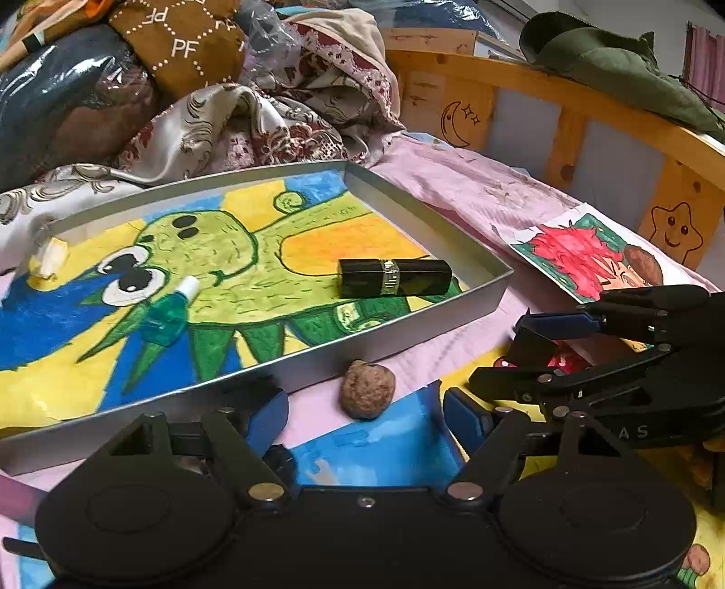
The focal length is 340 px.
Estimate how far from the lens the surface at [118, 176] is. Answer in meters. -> Maybe 0.272m.
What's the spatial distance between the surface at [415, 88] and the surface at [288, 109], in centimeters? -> About 37.2cm.
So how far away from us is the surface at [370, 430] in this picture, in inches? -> Estimated at 6.4in.
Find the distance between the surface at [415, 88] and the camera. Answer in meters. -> Estimated at 0.634m.
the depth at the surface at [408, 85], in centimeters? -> That's 64.5cm.
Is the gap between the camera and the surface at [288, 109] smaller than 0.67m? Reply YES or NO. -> YES
